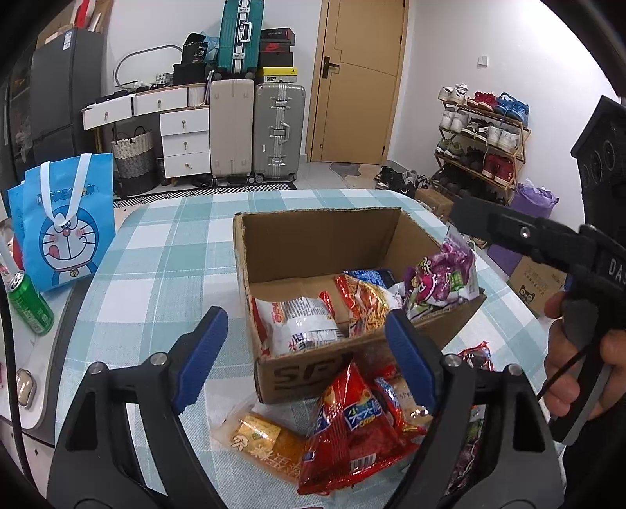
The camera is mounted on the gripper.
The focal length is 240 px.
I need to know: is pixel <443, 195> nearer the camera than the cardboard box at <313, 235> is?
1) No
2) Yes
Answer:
1)
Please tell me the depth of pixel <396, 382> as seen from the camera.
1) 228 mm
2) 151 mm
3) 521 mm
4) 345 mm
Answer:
1)
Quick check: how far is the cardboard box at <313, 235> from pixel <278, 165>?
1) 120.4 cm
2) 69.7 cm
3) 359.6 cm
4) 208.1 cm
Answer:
4)
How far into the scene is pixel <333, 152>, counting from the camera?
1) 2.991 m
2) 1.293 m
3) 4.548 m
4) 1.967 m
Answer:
1)
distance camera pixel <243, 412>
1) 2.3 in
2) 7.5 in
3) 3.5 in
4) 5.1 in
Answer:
2)
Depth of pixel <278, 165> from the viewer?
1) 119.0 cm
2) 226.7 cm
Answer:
2)
